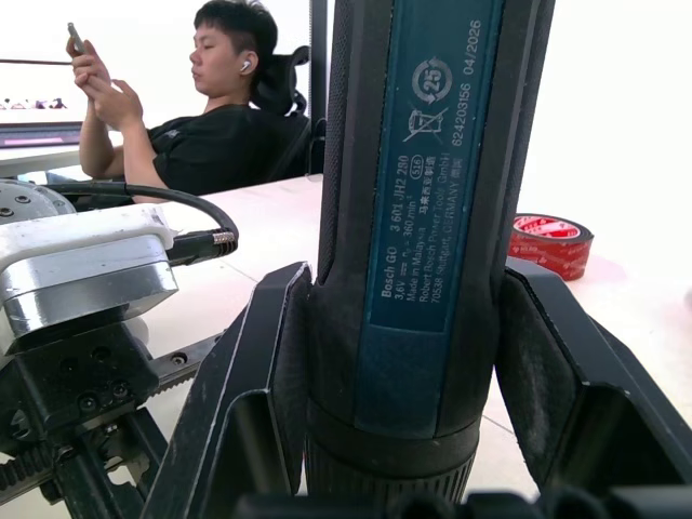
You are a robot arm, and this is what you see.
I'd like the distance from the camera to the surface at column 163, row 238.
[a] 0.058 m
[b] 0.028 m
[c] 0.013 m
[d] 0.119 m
d
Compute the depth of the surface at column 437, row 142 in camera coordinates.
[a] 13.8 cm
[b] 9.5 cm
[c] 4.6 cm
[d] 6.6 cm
d
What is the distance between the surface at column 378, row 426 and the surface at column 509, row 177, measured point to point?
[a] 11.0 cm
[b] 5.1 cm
b
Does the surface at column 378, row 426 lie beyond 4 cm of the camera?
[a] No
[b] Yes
b
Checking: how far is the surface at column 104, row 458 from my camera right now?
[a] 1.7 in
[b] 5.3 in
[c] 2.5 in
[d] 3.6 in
b
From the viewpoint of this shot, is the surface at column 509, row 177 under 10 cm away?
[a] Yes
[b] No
a
